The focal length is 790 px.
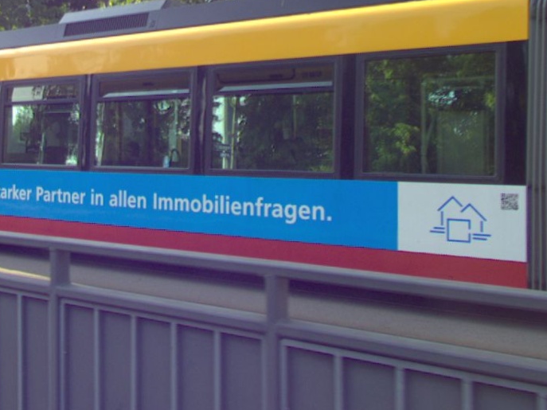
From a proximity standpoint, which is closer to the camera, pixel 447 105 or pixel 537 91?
pixel 537 91

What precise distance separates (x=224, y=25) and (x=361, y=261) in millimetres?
2966

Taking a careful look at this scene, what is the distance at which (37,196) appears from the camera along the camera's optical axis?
10553 millimetres

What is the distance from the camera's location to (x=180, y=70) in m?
9.43

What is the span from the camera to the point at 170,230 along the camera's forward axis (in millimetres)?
9544

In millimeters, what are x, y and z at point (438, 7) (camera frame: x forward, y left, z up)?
(8014, -1516, 1834)

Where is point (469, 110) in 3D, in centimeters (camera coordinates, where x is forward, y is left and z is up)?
(811, -177, 88)

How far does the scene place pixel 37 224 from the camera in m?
10.6

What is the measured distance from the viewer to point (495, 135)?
8102 millimetres

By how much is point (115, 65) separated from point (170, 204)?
6.26ft

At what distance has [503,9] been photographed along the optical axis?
7.75m

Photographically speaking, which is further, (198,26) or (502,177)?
(198,26)

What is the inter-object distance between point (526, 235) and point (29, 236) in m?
6.19

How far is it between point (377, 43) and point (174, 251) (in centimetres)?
325

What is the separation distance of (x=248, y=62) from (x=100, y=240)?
2934 mm

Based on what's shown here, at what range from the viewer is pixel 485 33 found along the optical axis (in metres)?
7.83

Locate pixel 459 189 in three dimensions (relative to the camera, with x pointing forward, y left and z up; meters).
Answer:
(7.96, -1.64, 0.16)

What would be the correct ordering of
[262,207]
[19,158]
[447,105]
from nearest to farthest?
1. [447,105]
2. [262,207]
3. [19,158]

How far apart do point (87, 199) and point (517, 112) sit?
5.10 meters

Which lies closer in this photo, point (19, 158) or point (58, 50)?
point (58, 50)

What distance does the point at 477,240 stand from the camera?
312 inches

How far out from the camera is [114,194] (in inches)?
390

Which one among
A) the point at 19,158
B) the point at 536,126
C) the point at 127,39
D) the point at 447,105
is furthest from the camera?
the point at 19,158
